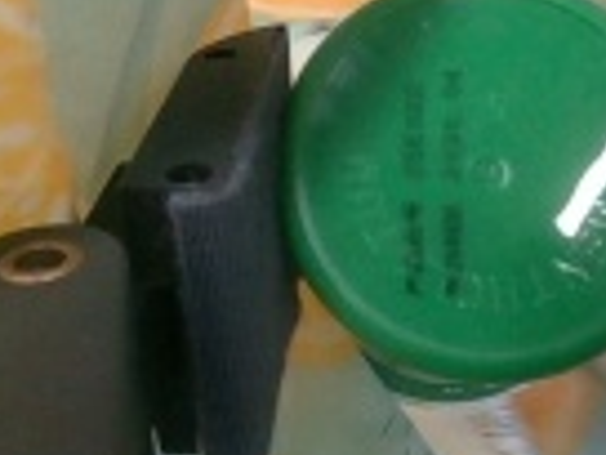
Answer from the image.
the green-capped bottle at (487, 207) camera distance: 0.08 m
the point at (207, 372) depth value: 0.08 m
the green-capped bottle at (487, 207) ↔ the point at (207, 372) distance: 0.03 m
the point at (184, 189) depth: 0.08 m
the point at (265, 301) distance from viewpoint: 0.09 m
the point at (144, 144) distance from viewpoint: 0.09 m
